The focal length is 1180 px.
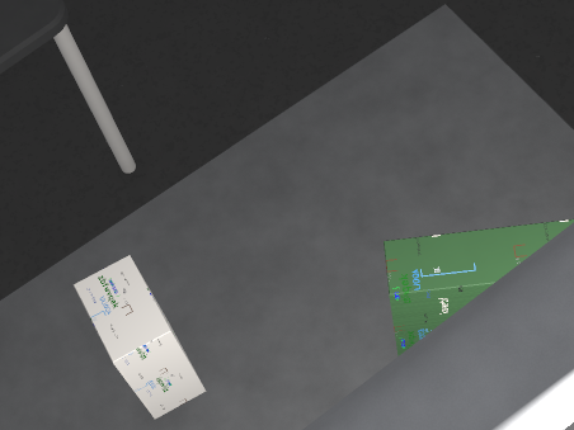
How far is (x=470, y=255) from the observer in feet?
3.466

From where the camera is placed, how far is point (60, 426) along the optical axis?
4.083ft

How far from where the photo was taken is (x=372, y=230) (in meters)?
1.304

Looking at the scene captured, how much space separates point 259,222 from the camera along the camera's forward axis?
132.9 centimetres

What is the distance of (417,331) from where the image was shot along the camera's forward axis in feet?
3.696

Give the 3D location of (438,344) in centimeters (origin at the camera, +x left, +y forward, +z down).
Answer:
(-6.9, 52.9, 5.8)

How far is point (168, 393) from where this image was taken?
1.200m

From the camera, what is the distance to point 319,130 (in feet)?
4.516

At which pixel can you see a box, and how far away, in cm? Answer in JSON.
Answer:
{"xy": [139, 336], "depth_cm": 110.0}

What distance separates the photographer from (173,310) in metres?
1.291
